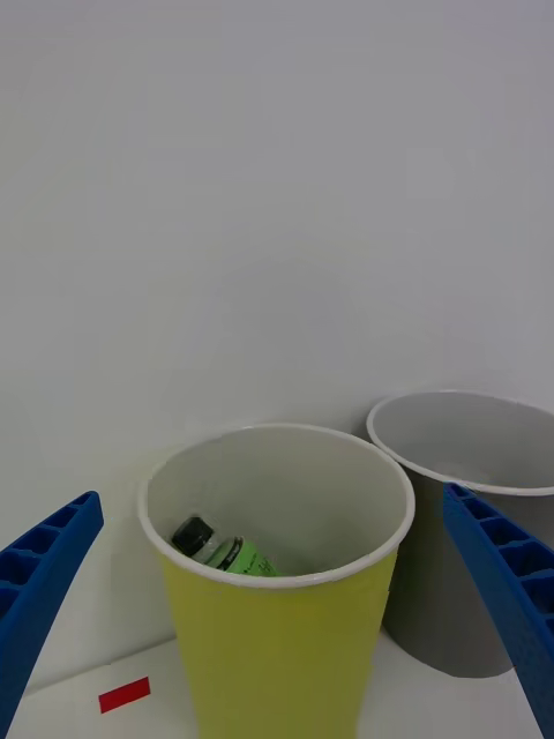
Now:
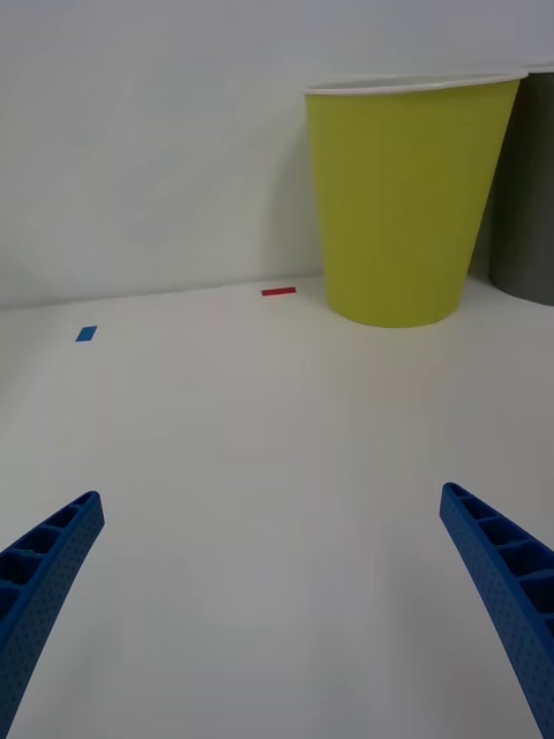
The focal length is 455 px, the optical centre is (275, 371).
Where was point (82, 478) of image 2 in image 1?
out of view
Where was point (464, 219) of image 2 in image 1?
[370, 655]
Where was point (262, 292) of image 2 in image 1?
[101, 701]
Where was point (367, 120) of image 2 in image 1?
[244, 608]
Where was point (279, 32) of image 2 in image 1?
[112, 406]
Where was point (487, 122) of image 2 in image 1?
[390, 577]
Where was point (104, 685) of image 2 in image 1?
out of view
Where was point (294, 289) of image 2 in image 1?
[147, 684]
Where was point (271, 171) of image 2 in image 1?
[109, 547]
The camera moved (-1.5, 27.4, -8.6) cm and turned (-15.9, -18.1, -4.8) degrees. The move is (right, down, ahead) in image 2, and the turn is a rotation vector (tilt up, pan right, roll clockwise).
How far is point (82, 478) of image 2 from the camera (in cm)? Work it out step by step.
In image 1: out of view, so can't triangulate
Depth by eye ≈ 34.4 cm
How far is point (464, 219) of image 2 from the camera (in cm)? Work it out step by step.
In image 1: (370, 655)
Lens distortion: small
With the camera's turn undone = (370, 655) rotated by (15.9, 18.1, 4.8) degrees = (493, 534)
Disparity in y = 534 - 219 = 315 px
Pixels from centre = 534 - 371 = 163 px
Depth = (focal length · move down - pixels from centre · move ahead) / disparity = (455 · 27.4 - 163 · (-8.6)) / 315 = (12467 - (-1401.8)) / 315 = 13868.8 / 315 = 44.0 cm
